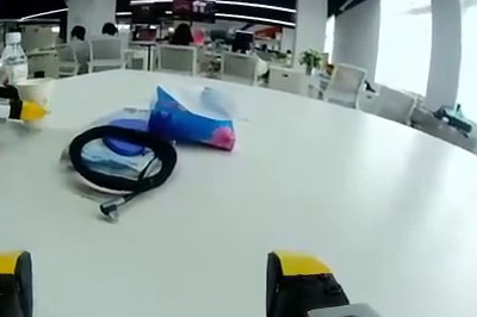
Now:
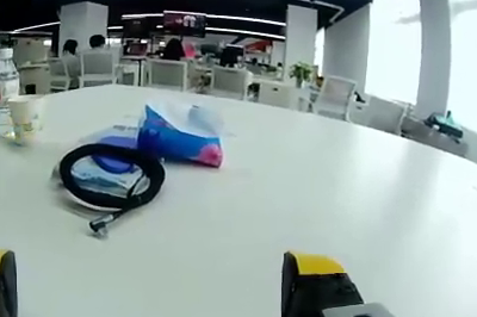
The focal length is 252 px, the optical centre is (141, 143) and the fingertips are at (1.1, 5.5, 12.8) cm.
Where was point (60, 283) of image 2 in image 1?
[69, 268]
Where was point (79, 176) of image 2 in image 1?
[89, 159]
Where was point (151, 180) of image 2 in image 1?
[163, 162]
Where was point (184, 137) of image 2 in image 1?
[196, 119]
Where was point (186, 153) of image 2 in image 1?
[198, 135]
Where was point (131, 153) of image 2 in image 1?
[142, 135]
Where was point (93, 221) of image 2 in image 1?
[104, 203]
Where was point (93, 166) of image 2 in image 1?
[103, 148]
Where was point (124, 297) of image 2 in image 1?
[135, 283]
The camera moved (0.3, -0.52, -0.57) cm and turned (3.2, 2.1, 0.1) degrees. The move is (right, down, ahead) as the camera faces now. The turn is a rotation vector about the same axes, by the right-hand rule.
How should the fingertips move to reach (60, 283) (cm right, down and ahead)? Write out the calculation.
Same point in image 1: (69, 268)
Lens distortion: too large to triangulate
Depth by eye: about 16.7 cm
Right of the camera: about -6.3 cm
Down from the camera: about 10.9 cm
Offset = (right, down, depth) - fingertips = (-6.3, 10.9, 16.7) - (1.1, 5.5, 12.8) = (-7.4, 5.4, 3.9) cm
Would the fingertips close on that exact spot? no
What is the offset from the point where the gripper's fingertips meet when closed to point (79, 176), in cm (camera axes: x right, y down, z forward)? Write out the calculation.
Same point in image 1: (89, 159)
Lens distortion: small
Without the rotation = (89, 159) rotated by (-3.2, -2.1, -0.1) degrees = (79, 173)
Disparity in y = 173 - 176 = -3 px, too small to triangulate
Depth by eye: about 29.8 cm
Right of the camera: about -7.5 cm
Down from the camera: about 4.1 cm
Offset = (right, down, depth) - fingertips = (-7.5, 4.1, 29.8) - (1.1, 5.5, 12.8) = (-8.6, -1.4, 17.0) cm
Would the fingertips close on that exact spot? no
